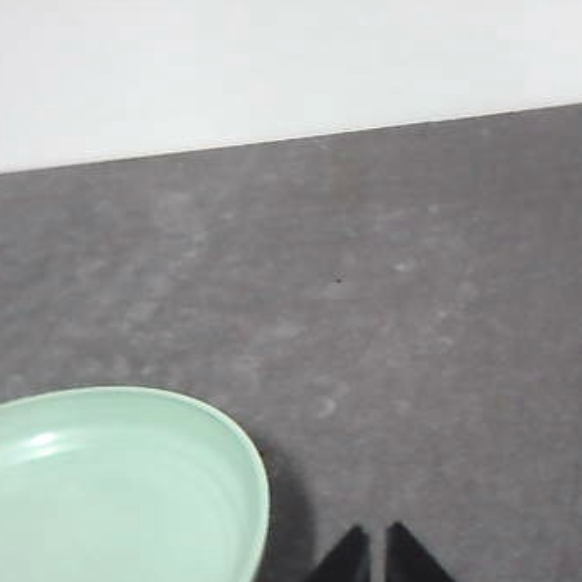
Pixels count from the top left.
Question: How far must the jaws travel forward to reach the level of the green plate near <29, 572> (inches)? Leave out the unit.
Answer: 5.7

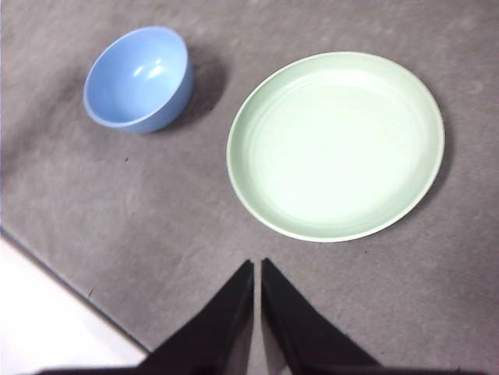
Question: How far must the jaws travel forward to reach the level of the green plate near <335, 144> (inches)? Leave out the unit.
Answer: 9.7

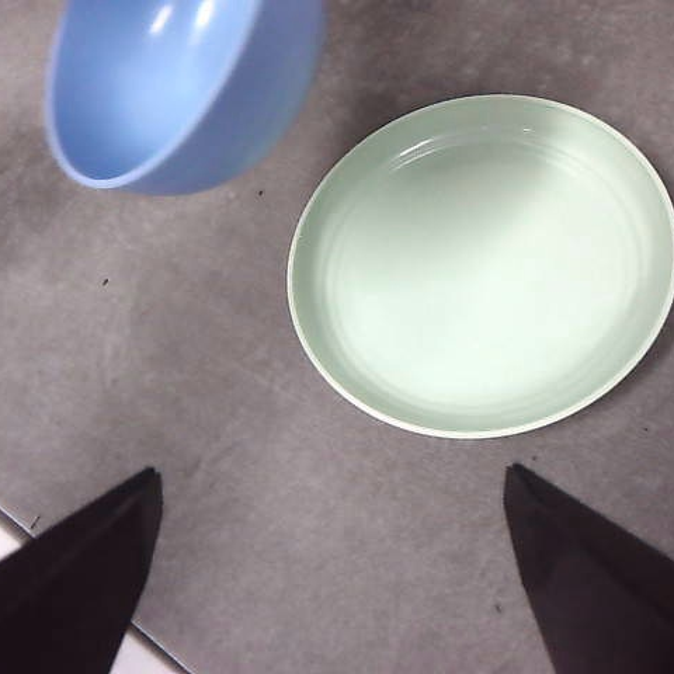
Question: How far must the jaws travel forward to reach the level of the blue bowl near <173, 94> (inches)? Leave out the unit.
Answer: 9.8

